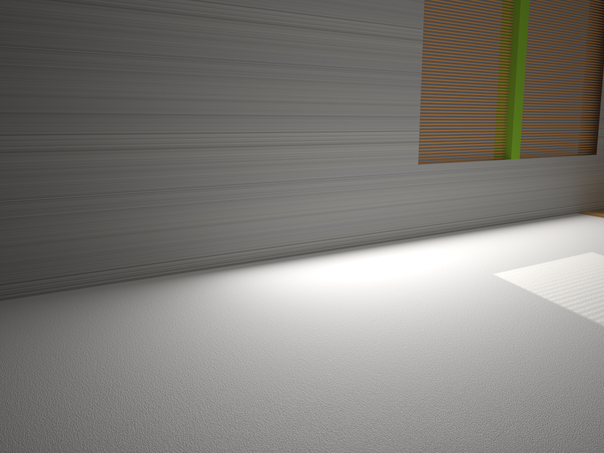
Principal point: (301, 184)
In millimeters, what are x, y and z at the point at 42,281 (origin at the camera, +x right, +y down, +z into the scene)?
(-1565, 585, 3148)

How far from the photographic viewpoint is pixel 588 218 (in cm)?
569

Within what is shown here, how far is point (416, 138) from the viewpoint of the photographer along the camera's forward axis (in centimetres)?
458

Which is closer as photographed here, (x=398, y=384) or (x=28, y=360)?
(x=398, y=384)

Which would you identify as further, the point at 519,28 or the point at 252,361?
the point at 519,28

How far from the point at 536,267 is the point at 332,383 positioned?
2321 mm

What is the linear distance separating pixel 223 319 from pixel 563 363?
65.3 inches

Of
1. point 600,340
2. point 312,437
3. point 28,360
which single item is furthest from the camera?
point 600,340

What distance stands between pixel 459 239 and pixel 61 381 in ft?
11.5

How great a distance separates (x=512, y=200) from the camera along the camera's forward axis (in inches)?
212

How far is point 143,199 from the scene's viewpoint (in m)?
3.40

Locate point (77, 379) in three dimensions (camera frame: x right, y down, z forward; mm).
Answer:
(-926, 804, 2152)

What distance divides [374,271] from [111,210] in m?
1.83

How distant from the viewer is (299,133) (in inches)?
156

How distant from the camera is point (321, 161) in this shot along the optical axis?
4.10m

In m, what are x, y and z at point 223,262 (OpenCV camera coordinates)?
(-0.56, 0.56, 3.76)

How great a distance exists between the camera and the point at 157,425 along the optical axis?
1.84 m

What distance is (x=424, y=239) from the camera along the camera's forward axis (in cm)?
467

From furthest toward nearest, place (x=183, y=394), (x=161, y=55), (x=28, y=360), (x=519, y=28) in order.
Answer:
1. (x=519, y=28)
2. (x=161, y=55)
3. (x=28, y=360)
4. (x=183, y=394)

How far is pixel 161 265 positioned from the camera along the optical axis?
11.6ft

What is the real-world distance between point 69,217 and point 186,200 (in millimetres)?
742

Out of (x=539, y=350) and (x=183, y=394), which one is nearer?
(x=183, y=394)

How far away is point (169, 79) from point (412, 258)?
2226mm
